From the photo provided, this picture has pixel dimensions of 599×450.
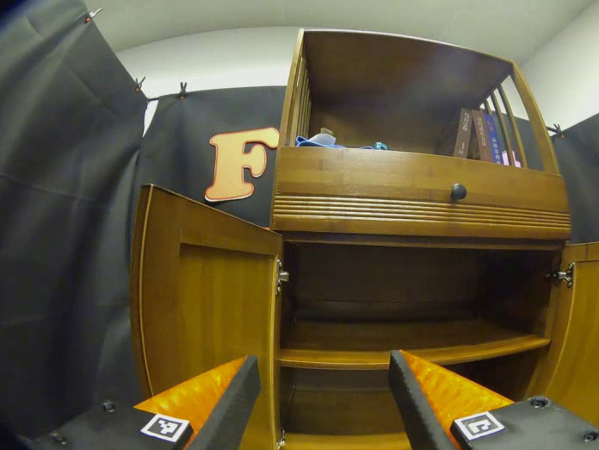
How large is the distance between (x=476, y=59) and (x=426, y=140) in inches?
14.87

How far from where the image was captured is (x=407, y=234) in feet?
1.25

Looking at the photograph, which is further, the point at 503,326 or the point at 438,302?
the point at 438,302

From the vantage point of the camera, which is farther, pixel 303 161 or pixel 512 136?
pixel 512 136

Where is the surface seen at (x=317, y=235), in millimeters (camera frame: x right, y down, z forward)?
(26, 18, 399)

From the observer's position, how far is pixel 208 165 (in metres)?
1.00

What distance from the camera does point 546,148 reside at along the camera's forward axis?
391 mm

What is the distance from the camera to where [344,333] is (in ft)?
1.89

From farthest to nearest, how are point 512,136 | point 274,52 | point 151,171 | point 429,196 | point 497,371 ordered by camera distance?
point 274,52
point 151,171
point 512,136
point 497,371
point 429,196

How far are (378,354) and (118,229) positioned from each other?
92.3 centimetres

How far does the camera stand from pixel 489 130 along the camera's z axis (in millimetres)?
606

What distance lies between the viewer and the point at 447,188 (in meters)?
0.39

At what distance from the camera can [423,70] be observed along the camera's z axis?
0.63 metres

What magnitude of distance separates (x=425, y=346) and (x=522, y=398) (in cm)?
32.7

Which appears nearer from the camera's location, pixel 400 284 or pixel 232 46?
pixel 400 284

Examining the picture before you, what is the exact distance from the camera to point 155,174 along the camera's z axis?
0.99 m

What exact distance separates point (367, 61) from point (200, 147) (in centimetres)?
72.4

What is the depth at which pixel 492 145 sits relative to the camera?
1.951 feet

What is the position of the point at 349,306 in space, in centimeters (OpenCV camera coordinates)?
(13.6, 25.4, 71.8)

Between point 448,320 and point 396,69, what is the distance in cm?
83.5

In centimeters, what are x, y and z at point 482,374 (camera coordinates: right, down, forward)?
(53.0, 50.1, 56.4)

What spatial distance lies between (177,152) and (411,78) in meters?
0.92

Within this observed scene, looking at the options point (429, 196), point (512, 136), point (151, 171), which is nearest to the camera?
point (429, 196)
